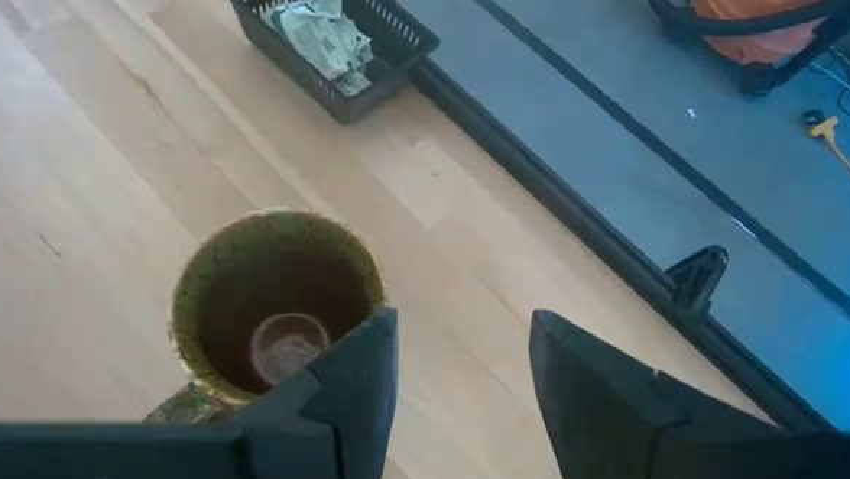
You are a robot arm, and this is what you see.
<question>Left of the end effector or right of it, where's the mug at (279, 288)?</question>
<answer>From what I can see, left.</answer>
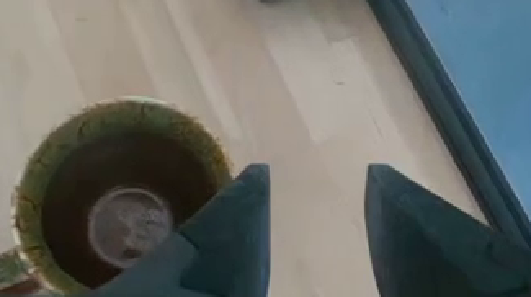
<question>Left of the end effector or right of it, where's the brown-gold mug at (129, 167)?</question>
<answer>From what I can see, left.</answer>
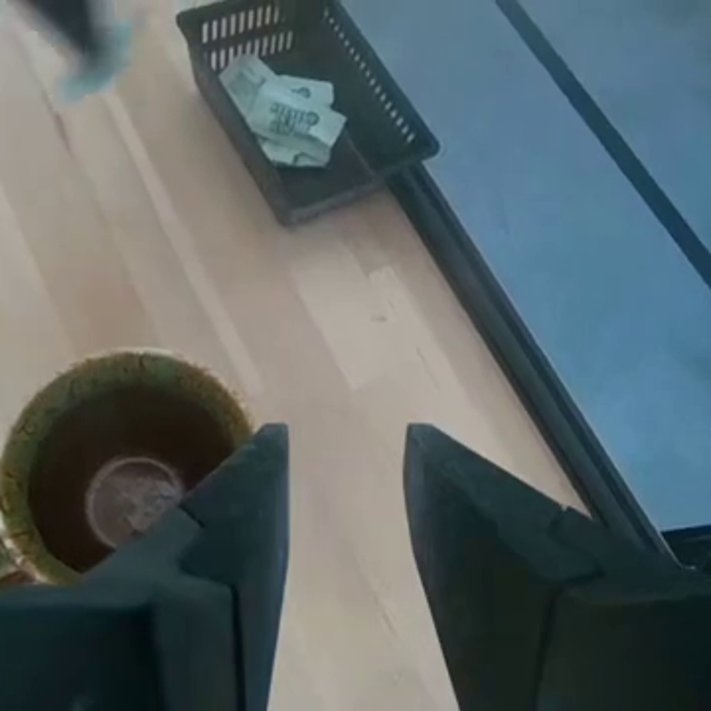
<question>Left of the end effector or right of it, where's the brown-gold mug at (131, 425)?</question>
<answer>From what I can see, left.</answer>
